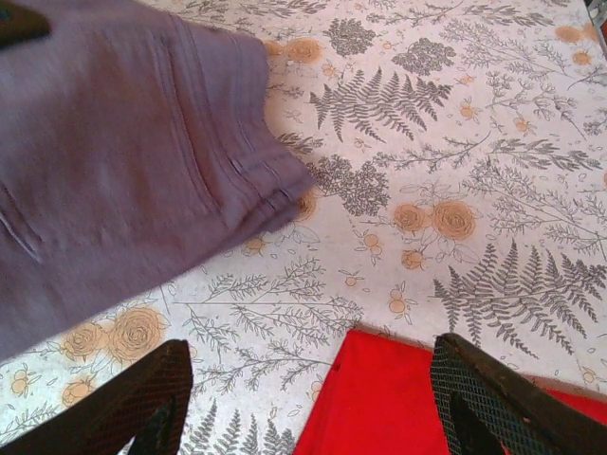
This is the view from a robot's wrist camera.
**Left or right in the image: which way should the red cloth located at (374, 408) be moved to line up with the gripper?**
Left.

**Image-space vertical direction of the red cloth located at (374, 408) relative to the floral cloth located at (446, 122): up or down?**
Down.

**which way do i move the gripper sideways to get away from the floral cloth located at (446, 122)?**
Left.

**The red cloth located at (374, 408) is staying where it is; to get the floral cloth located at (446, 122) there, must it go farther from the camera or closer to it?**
Closer.

